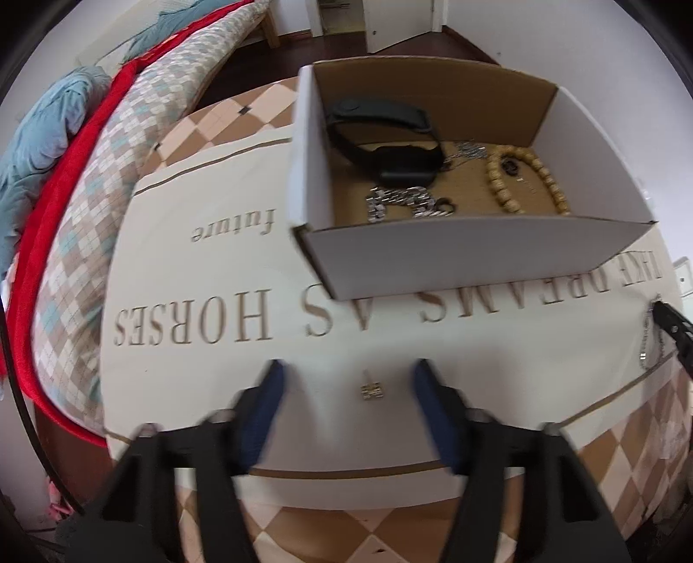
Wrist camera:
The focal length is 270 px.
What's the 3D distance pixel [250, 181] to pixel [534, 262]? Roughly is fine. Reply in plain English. The 3D distance between pixel [250, 181] and pixel [534, 262] comes to 19 cm.
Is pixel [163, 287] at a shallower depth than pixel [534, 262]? no
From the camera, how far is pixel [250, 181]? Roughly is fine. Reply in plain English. Looking through the camera, pixel [250, 181] is about 17 cm away.
